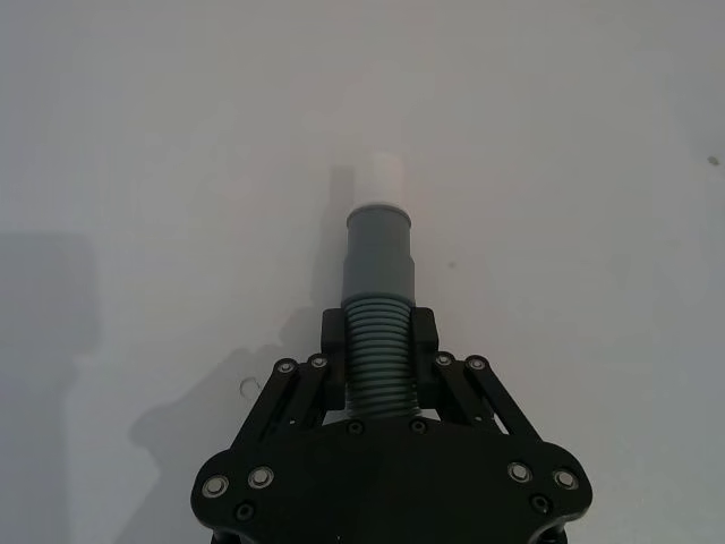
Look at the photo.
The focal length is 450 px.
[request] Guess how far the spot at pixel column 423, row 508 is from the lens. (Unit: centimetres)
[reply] 9.1 centimetres
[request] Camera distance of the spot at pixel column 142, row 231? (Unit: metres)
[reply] 0.184 metres
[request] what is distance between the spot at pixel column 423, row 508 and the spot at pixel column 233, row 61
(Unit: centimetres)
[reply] 22.0 centimetres
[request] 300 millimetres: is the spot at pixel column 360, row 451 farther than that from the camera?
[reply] no
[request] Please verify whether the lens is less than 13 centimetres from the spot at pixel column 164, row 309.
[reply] no
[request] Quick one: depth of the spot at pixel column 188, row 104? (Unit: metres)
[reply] 0.212 metres
